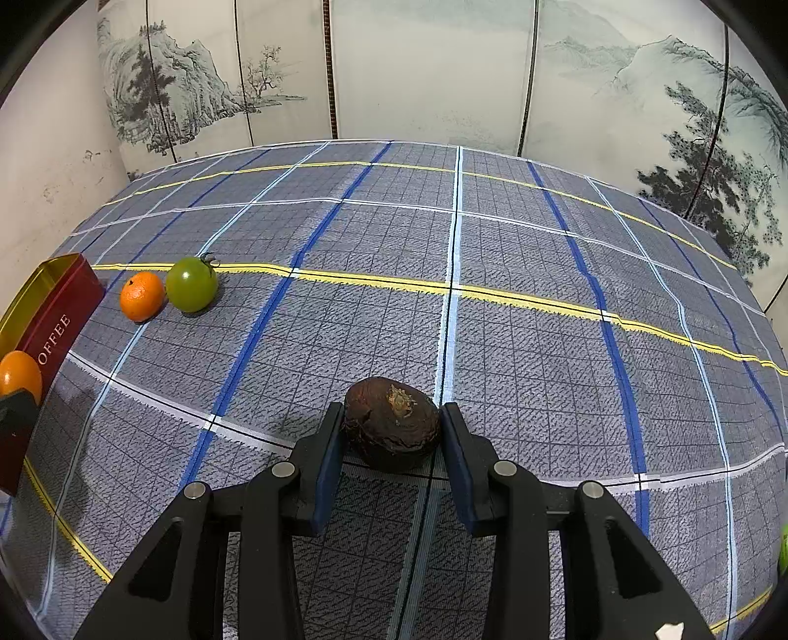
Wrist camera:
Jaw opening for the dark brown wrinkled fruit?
3.5 cm
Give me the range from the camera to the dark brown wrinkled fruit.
10.1 cm
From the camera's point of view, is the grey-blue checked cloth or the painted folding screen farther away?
the painted folding screen
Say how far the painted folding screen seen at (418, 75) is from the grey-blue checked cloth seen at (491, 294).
69.3 cm
